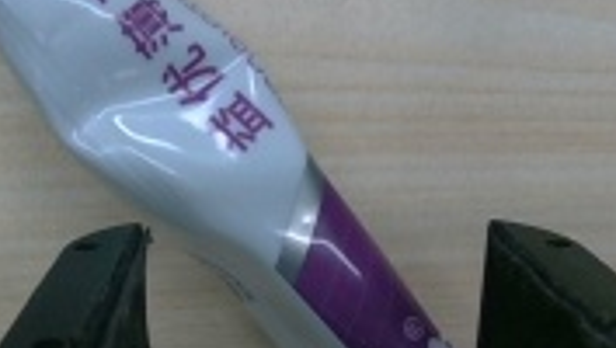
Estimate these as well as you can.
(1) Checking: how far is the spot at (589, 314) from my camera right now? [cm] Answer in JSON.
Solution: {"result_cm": 7.9}
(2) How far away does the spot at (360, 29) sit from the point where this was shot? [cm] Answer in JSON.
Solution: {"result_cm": 14.3}
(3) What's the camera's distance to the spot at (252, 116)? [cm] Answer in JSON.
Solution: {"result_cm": 10.9}
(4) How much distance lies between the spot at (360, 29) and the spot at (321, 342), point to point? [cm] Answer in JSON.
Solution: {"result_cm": 6.0}
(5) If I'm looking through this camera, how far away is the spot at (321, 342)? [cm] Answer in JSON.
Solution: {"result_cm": 11.6}
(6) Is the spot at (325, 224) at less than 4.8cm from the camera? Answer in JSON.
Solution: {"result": false}
